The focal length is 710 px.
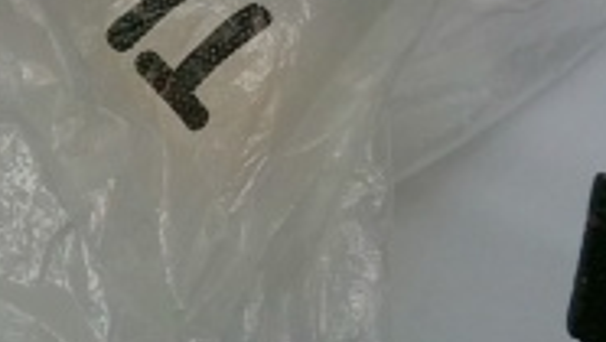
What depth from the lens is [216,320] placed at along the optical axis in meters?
0.206

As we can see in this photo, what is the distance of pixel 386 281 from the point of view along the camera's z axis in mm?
221

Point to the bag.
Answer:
(167,144)

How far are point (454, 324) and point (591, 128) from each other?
0.091m

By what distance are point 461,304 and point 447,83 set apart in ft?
0.269

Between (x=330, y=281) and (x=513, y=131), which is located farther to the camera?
(x=513, y=131)

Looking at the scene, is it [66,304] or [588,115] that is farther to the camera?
[588,115]

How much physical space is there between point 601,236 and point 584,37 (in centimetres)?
21.3

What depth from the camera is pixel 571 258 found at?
23.1cm

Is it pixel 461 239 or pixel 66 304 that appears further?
pixel 461 239

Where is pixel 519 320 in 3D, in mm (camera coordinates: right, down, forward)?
(59, 42, 218)

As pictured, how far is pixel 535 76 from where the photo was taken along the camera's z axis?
27.3cm

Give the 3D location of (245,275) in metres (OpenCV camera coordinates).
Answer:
(-0.018, 0.031, 0.215)

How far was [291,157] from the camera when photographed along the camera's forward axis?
0.763ft

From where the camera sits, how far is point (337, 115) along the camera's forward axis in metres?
0.241

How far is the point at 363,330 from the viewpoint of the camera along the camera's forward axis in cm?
21.2

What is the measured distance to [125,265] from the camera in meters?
0.206

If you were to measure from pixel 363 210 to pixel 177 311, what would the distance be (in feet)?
0.218
